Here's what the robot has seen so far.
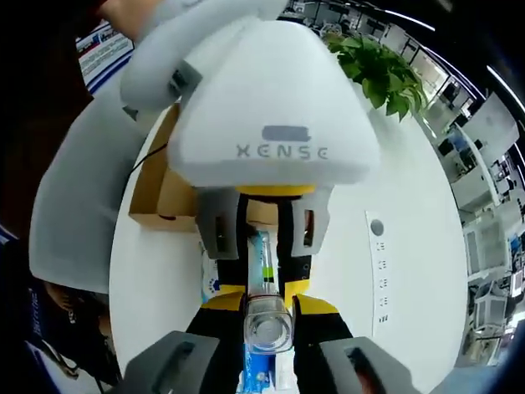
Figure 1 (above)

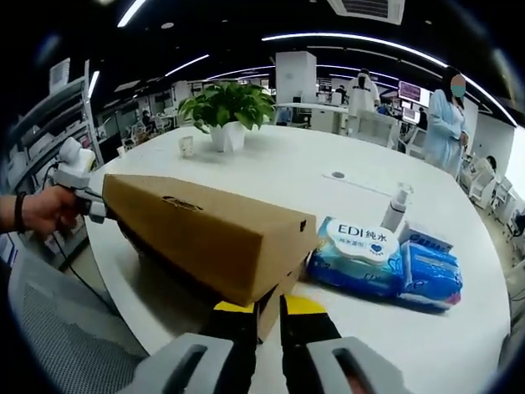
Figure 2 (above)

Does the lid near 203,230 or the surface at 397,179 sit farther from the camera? surface at 397,179
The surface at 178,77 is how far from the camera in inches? 191.7
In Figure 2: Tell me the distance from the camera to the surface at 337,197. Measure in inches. 16.0
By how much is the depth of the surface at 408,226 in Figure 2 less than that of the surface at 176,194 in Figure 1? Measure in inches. 4.3
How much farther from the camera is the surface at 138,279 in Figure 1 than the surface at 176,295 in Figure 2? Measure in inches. 1.5
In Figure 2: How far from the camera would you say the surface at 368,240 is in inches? 7.9
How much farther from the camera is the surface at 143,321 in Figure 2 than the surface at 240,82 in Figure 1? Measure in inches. 5.2
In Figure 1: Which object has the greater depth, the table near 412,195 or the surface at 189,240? table near 412,195
